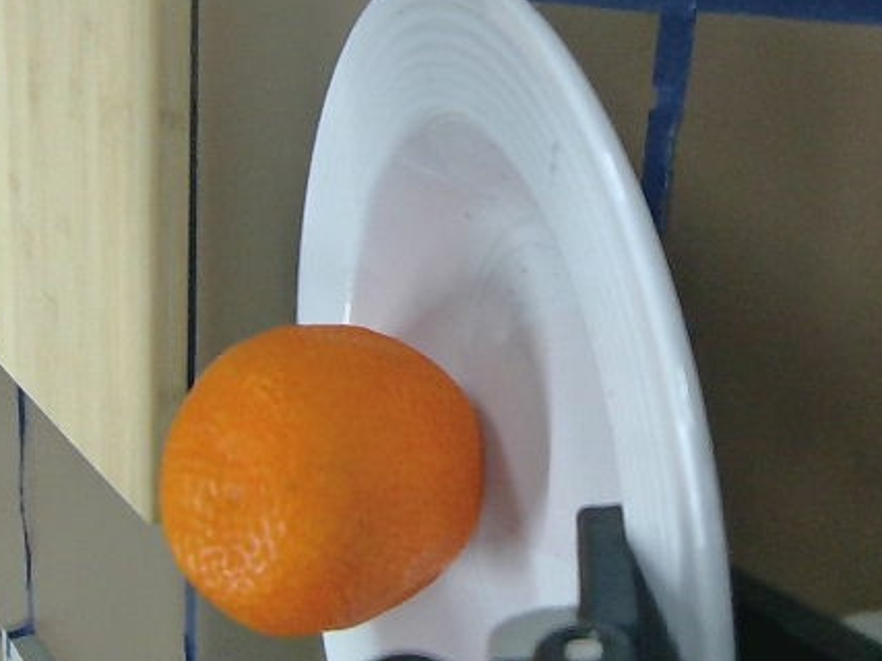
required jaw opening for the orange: 2.7in.
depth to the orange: 7.8in.
